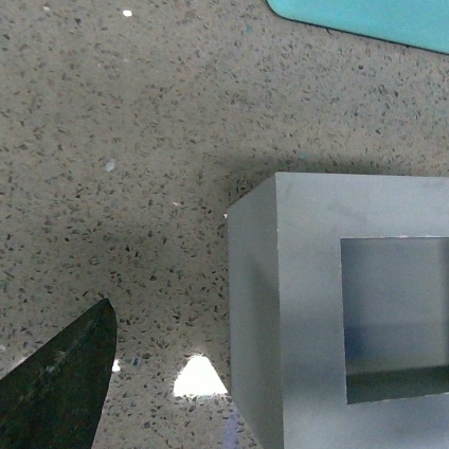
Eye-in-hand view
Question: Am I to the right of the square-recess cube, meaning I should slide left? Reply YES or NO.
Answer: NO

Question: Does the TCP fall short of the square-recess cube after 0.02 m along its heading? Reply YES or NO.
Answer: YES

